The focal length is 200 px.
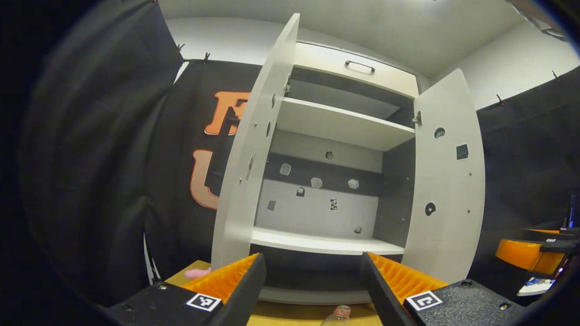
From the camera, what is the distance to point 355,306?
0.448 meters

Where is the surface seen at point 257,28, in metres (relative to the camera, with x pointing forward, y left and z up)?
(1.438, 0.359, 1.446)

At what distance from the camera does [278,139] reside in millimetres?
798

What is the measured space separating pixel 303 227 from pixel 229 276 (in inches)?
26.48

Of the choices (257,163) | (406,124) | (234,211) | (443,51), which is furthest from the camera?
(443,51)

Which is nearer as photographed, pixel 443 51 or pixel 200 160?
pixel 200 160

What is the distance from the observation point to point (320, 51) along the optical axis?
24.04 inches

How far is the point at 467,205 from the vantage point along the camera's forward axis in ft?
0.932

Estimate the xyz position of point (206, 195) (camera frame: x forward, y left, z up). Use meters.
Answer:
(0.903, 0.419, -0.182)

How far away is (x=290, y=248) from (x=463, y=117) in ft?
1.931

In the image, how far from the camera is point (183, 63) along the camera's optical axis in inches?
40.95

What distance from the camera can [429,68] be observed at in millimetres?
1577

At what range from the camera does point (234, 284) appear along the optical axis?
9.8 cm

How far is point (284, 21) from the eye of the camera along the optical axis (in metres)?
1.513

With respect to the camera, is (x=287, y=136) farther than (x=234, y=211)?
Yes

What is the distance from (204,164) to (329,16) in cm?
185.3

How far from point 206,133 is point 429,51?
2.253 meters

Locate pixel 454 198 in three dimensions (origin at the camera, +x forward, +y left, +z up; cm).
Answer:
(33.2, -38.0, -9.9)

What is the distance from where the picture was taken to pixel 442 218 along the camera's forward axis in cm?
35.3

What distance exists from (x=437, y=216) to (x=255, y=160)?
461 millimetres

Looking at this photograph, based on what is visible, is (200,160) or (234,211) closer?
(234,211)

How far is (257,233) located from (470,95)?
754 mm

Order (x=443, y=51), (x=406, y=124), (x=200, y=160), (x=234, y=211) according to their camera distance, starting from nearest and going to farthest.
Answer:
(x=234, y=211), (x=406, y=124), (x=200, y=160), (x=443, y=51)
